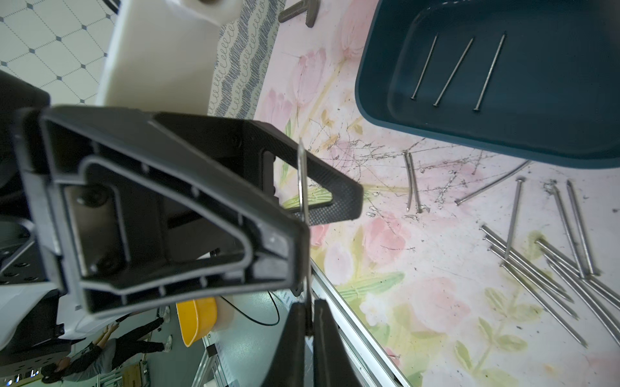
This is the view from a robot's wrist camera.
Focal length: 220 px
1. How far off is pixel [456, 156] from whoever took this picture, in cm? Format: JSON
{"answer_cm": 24.9}
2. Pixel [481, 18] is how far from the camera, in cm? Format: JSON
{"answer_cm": 23.1}
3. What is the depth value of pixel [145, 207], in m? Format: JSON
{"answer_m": 0.077}
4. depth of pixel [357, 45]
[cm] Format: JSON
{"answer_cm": 34.6}
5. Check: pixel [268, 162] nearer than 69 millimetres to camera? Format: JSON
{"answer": false}
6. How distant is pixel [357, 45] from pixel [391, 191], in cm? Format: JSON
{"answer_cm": 22.3}
